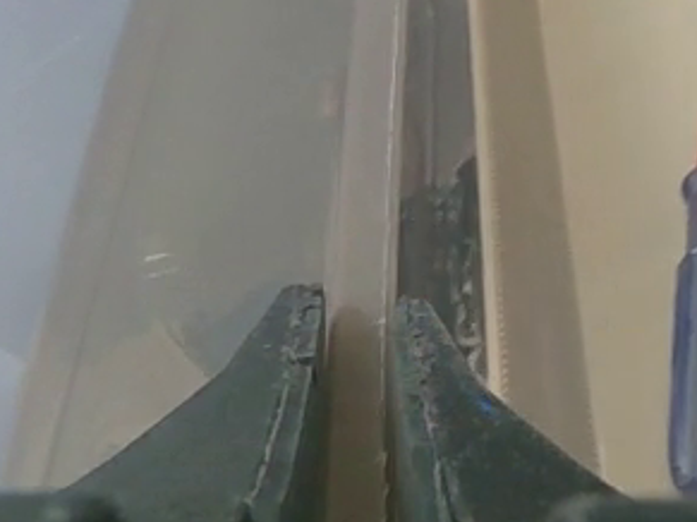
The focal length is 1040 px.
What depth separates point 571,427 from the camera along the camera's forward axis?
23.4 centimetres

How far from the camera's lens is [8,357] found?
2.781ft

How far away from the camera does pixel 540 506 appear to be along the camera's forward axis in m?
0.076

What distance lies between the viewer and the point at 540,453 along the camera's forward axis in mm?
88

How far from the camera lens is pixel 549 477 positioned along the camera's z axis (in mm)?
83

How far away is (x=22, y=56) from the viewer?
61.9 centimetres

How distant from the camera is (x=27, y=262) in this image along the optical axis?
2.527 ft

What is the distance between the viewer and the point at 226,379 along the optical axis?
0.107m
